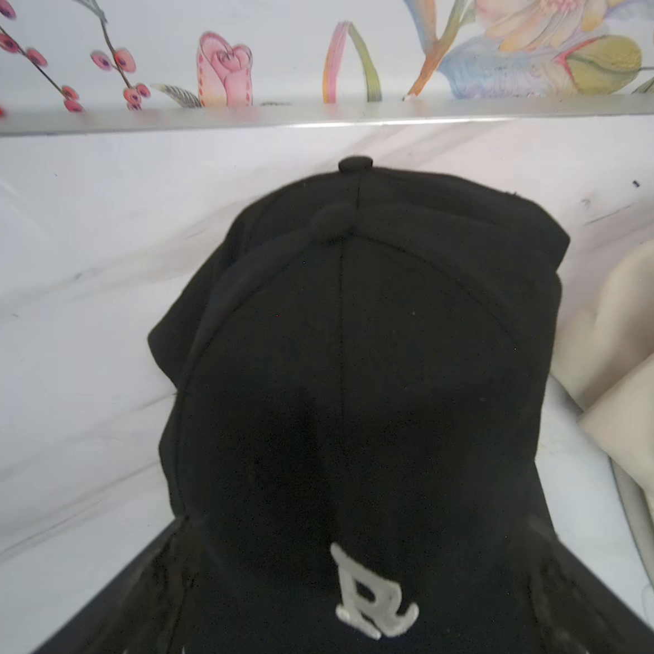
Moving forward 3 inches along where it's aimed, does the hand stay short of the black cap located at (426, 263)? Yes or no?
No.
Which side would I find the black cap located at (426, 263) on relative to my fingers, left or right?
Right.
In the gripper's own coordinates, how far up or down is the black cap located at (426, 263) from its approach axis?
2.0 inches up.
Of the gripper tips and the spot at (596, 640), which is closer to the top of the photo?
The gripper tips.
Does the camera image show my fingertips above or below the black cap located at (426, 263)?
Below.
